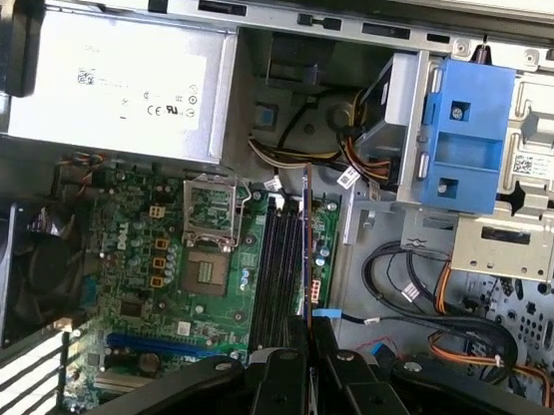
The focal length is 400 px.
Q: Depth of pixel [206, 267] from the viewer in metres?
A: 0.378 metres
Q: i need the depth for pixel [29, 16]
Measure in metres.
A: 0.233 metres
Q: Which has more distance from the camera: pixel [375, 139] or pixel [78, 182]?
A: pixel [78, 182]
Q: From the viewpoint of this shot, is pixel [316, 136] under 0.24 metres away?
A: no
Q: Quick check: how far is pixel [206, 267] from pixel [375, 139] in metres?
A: 0.199 metres
